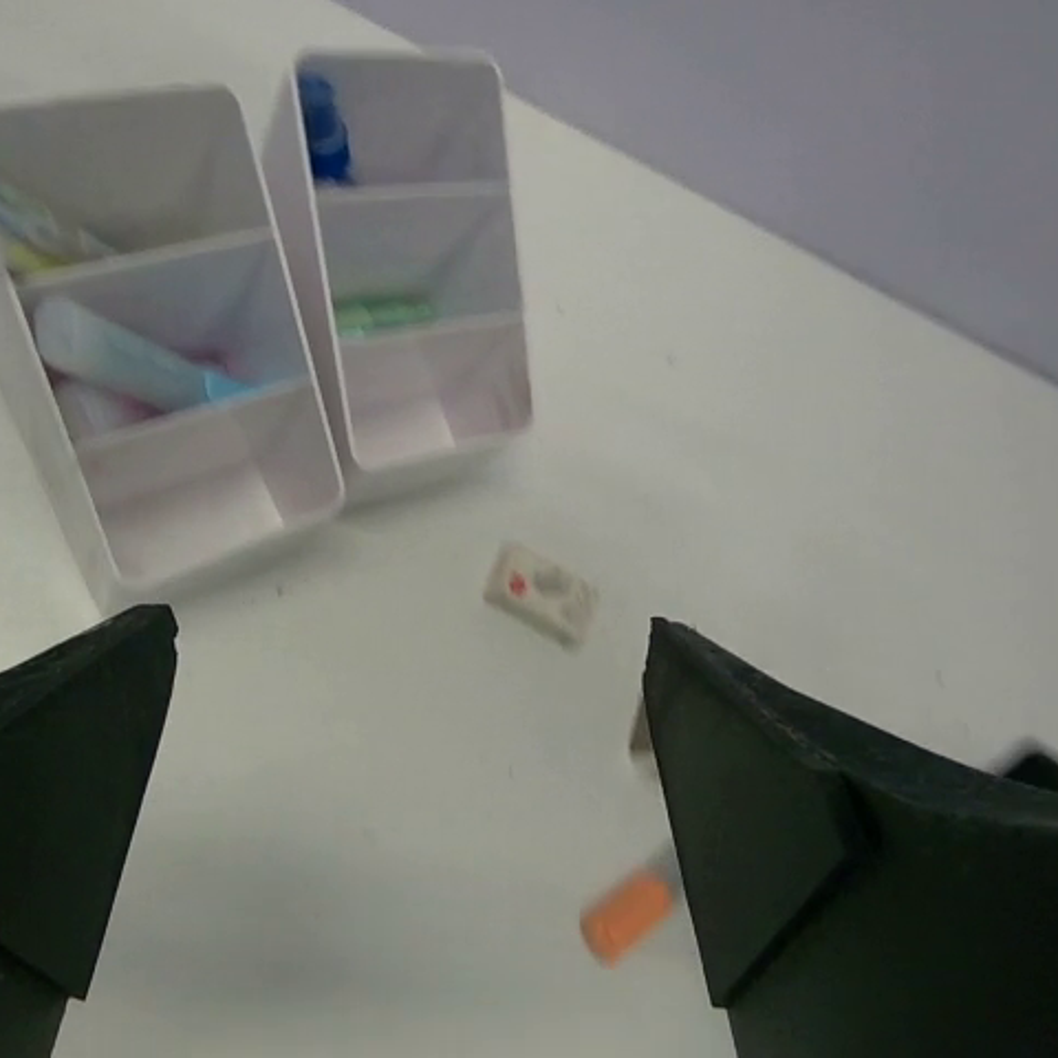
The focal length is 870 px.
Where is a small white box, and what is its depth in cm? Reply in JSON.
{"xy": [170, 497], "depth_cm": 38.2}
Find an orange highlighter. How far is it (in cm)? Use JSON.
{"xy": [642, 902], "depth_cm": 41.3}
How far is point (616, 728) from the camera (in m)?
0.45
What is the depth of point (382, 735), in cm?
39.7
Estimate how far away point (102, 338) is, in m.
0.28
